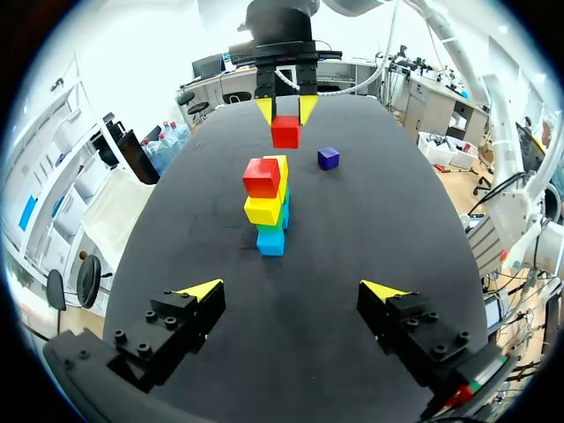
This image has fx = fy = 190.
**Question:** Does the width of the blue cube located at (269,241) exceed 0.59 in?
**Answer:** yes

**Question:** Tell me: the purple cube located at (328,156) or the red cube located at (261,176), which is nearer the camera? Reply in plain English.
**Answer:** Of the purple cube located at (328,156) and the red cube located at (261,176), the lower depth value goes to the red cube.

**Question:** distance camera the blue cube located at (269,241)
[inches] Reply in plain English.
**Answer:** From where the picture was taken, the blue cube located at (269,241) is about 9.1 in away.

